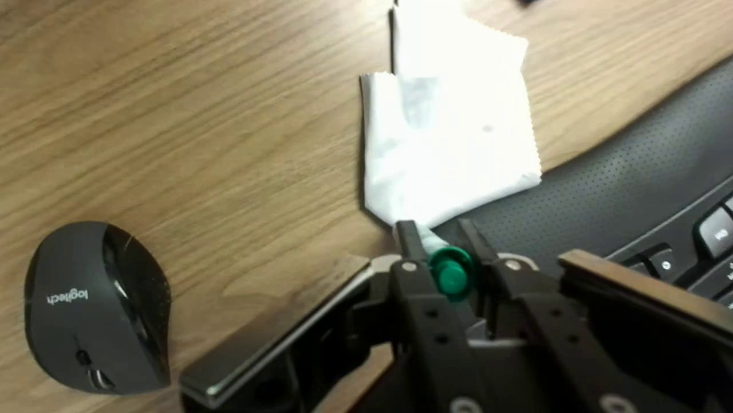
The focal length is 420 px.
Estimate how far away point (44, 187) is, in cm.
23.2
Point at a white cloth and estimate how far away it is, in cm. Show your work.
Pixel: (457, 126)
Edges: (362, 114), (529, 111)
Span in pixels = sqrt((529 - 362)**2 + (114 - 111)**2) = 167 px
Real span ~ 10.3 cm
Distance = focal length * real span / span in pixels = 420 * 10.3 / 167 = 25.9 cm
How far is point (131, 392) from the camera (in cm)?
24.2
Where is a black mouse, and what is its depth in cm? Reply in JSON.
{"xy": [94, 310], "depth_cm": 21.3}
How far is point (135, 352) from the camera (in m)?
0.22
